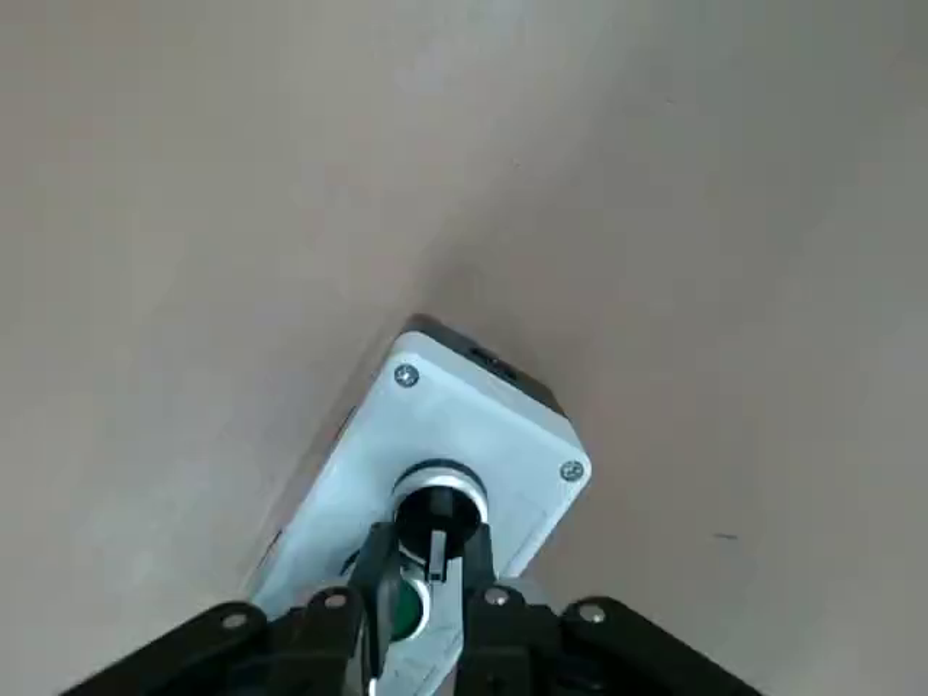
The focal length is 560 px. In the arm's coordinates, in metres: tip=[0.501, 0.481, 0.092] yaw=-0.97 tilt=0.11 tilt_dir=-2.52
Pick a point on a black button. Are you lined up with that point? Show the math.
Black button: pixel (431, 495)
Spot straight below the gripper: (435, 547)
Offset right in the picture ≈ 0.000 m
Offset up in the picture ≈ 0.014 m
Picture right, in the arm's axes = (cos(yaw), sin(yaw)) = (cos(-0.97), sin(-0.97)) = (0.565, -0.825)
Picture up, in the arm's axes = (-sin(yaw), cos(yaw)) = (0.825, 0.565)
Move = offset right × picture right + offset up × picture up = 0.000 × (0.565, -0.825) + 0.014 × (0.825, 0.565) = (0.012, 0.008) m
Goal = tip + move = (0.501, 0.481) + (0.012, 0.008) = (0.513, 0.489) m
Distance to move = √(0.012² + 0.008²) = 0.014 m
Lined up (within 0.02 m)? 0.014 < 0.02, so yes
